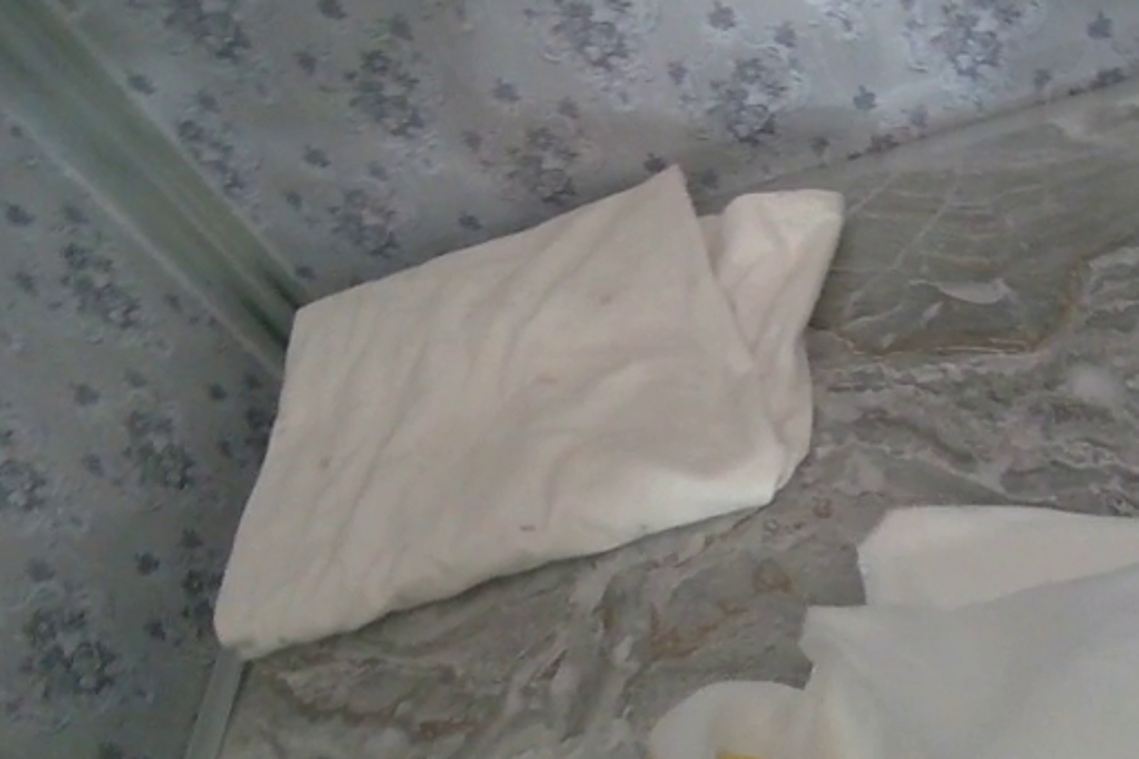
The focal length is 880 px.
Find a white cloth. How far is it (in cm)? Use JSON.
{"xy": [577, 386], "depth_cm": 38.9}
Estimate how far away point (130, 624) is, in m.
0.413
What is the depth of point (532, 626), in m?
0.345
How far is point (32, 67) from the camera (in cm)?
40.7
